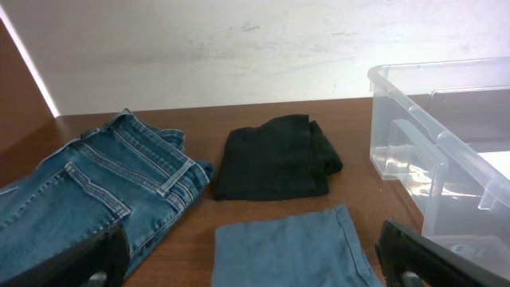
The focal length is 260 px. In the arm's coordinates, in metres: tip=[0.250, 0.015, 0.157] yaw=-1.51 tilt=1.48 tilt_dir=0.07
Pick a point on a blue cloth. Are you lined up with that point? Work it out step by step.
Blue cloth: pixel (300, 250)
Where the gripper would land if lowered straight down: below the image
Offset right in the image: about 0.031 m
Offset up in the image: about 0.088 m
Image right, in the arm's axes = (cos(yaw), sin(yaw)) = (cos(-1.51), sin(-1.51)) = (0.061, -0.998)
Image up, in the arm's axes = (-sin(yaw), cos(yaw)) = (0.998, 0.061)
Move = offset right * image right + offset up * image up = 0.031 * (0.061, -0.998) + 0.088 * (0.998, 0.061) = (0.090, -0.026) m
Goal = tip + move = (0.250, 0.015) + (0.090, -0.026) = (0.340, -0.011) m
Distance to move = sqrt(0.090^2 + (-0.026)^2) = 0.094 m
Lined up (within 0.02 m)? 0.094 >= 0.02, so no
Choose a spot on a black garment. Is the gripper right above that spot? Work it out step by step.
Black garment: pixel (280, 156)
Where the gripper would land if lowered straight down: below the image
Offset right in the image: about 0.027 m
Offset up in the image: about 0.270 m
Image right, in the arm's axes = (cos(yaw), sin(yaw)) = (cos(-1.51), sin(-1.51)) = (0.061, -0.998)
Image up, in the arm's axes = (-sin(yaw), cos(yaw)) = (0.998, 0.061)
Move = offset right * image right + offset up * image up = 0.027 * (0.061, -0.998) + 0.270 * (0.998, 0.061) = (0.271, -0.010) m
Goal = tip + move = (0.250, 0.015) + (0.271, -0.010) = (0.521, 0.005) m
Distance to move = sqrt(0.271^2 + (-0.010)^2) = 0.271 m
Lined up (within 0.02 m)? 0.271 >= 0.02, so no
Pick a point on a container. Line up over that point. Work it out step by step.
Container: pixel (440, 139)
Where the gripper would land if lowered straight down: below the image
Offset right in the image: about 0.152 m
Offset up in the image: about 0.122 m
Image right, in the arm's axes = (cos(yaw), sin(yaw)) = (cos(-1.51), sin(-1.51)) = (0.061, -0.998)
Image up, in the arm's axes = (-sin(yaw), cos(yaw)) = (0.998, 0.061)
Move = offset right * image right + offset up * image up = 0.152 * (0.061, -0.998) + 0.122 * (0.998, 0.061) = (0.131, -0.144) m
Goal = tip + move = (0.250, 0.015) + (0.131, -0.144) = (0.381, -0.129) m
Distance to move = sqrt(0.131^2 + (-0.144)^2) = 0.195 m
Already lined up (within 0.02 m)? 0.195 >= 0.02, so no
